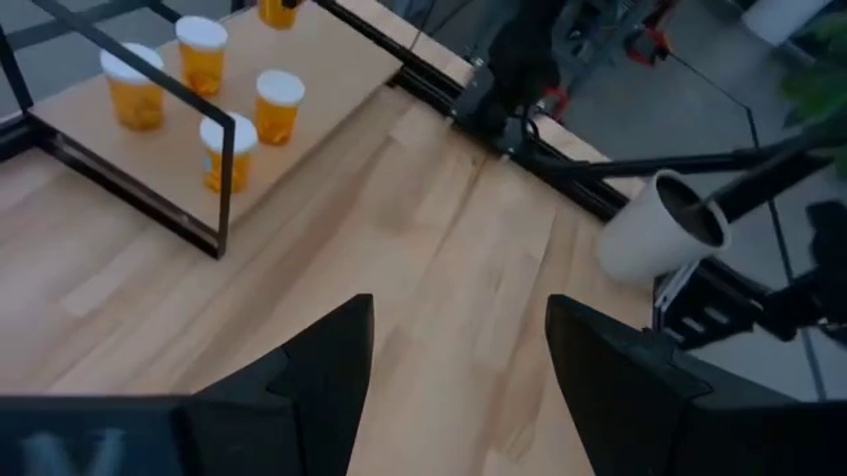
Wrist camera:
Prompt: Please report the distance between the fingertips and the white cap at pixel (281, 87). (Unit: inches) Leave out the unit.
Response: 15.1

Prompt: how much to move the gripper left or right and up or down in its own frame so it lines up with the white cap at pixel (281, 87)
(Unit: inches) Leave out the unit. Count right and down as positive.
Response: -6.1, -2.2

